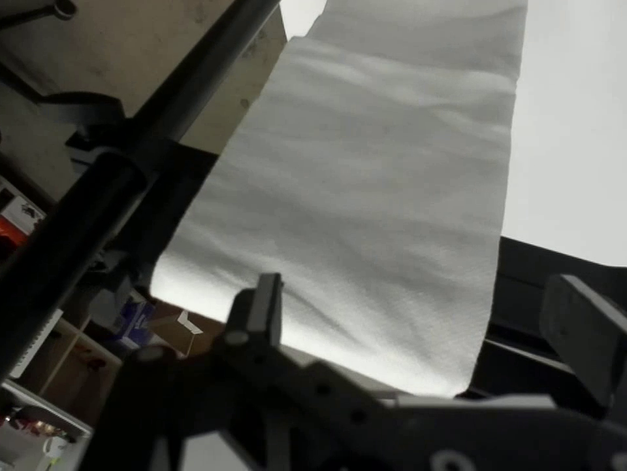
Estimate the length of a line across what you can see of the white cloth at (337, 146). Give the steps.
Real size ≈ 14.8 cm
Opposite edges: (247, 113), (504, 209)
Size in the image = √((504 - 247)² + (209 - 113)²) = 274 px
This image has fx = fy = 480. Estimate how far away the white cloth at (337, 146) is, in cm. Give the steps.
Depth = focal length · real size / size in the image = 480 · 14.8 / 274 = 25.9 cm
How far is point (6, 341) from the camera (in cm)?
18.7
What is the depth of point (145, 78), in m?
1.687
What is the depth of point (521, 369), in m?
0.213
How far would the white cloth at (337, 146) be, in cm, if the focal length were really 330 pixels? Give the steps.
Depth = focal length · real size / size in the image = 330 · 14.8 / 274 = 17.8 cm
